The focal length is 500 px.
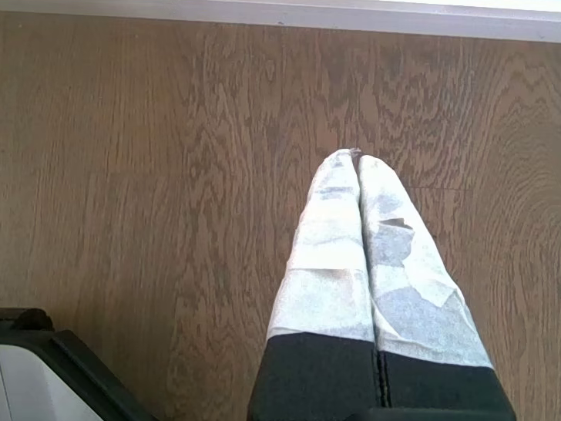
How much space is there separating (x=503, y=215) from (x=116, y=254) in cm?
52.4

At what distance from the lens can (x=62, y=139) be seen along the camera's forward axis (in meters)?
0.695

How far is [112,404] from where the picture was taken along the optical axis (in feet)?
1.384

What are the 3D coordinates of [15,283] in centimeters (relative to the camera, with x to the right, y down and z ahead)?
(-34.9, 9.6, 67.6)

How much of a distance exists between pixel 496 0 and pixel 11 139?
67.3 centimetres

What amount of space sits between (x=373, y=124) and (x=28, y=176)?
47.6 cm

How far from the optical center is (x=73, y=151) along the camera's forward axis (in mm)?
692

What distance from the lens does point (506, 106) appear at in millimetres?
676

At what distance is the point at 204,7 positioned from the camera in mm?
676

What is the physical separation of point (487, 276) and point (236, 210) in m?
0.350

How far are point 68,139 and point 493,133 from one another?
586mm

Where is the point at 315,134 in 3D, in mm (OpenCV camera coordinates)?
(49, -105, 685)

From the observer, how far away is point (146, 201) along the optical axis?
683 millimetres

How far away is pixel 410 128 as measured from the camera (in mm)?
680

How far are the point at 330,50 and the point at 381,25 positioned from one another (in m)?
0.080

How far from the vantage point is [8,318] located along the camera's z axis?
57.4 cm

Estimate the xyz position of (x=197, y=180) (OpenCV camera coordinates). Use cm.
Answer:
(-11.2, -4.1, 68.4)

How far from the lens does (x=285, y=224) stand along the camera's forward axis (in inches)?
26.54
